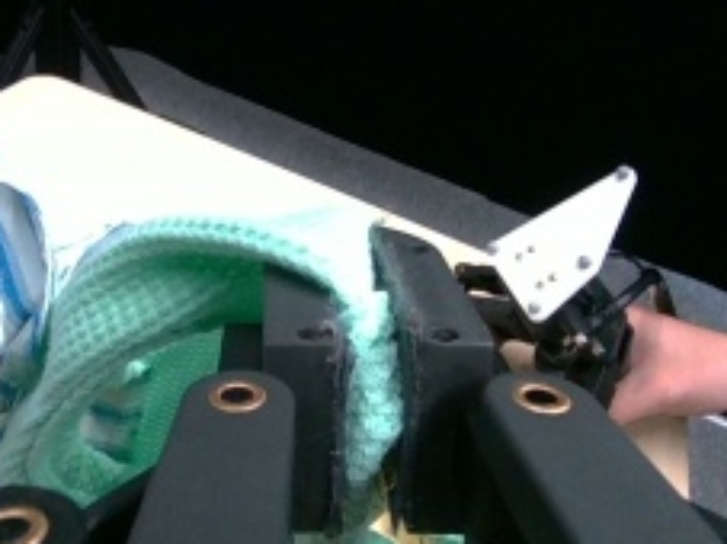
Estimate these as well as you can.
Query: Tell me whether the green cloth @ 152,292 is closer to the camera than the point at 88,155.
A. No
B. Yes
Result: B
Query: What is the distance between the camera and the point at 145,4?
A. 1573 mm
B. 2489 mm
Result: A
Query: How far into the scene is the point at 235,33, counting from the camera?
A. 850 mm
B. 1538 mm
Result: B
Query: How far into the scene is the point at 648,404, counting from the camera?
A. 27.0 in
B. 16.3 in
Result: B
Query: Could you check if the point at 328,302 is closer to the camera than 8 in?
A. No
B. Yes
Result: B
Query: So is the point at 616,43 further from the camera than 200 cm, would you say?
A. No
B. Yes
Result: A
